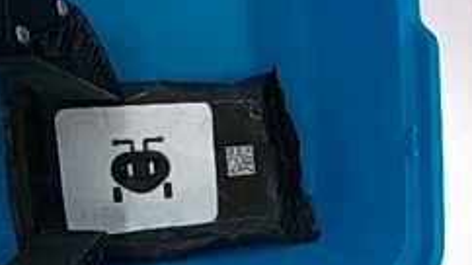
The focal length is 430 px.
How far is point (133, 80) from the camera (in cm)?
20.7
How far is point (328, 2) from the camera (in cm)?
22.0
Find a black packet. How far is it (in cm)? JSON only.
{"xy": [264, 207], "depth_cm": 21.8}
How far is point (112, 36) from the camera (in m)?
0.202
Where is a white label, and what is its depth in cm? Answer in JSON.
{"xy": [137, 168], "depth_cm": 19.5}
